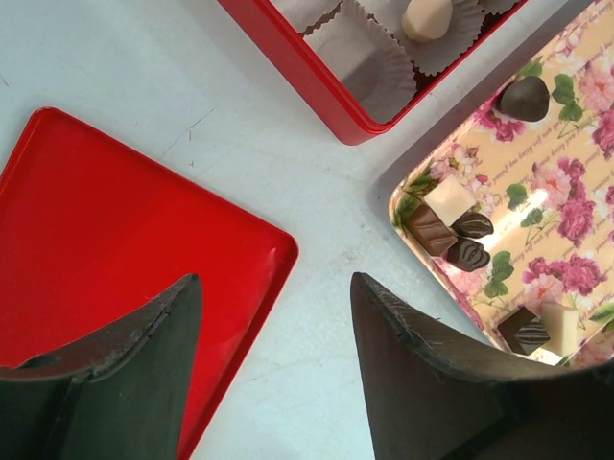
Input: What's the range from the camera to the red lid near x=82, y=241? Roughly is fine. Answer in a sentence.
Output: The camera is 28 centimeters from the red lid near x=82, y=241.
Input: Based on this photo, what's the distance between the red lid near x=82, y=241 and the spot at pixel x=152, y=71? Roughly is fine. Tell me briefly.
Output: ~13 centimeters
Input: The spot at pixel x=381, y=435 — depth? Roughly is fine. Tell me briefly.
Output: 11 centimeters, roughly.
Input: Distance from the spot at pixel x=528, y=354 to the spot at pixel x=381, y=435? Roughly is fine. Tell me briefly.
Output: Best guess: 26 centimeters.
Input: Could you check which is nearer to the camera, the spot at pixel x=419, y=407 or the spot at pixel x=528, y=354? Answer in a sentence.
Output: That's the spot at pixel x=419, y=407.
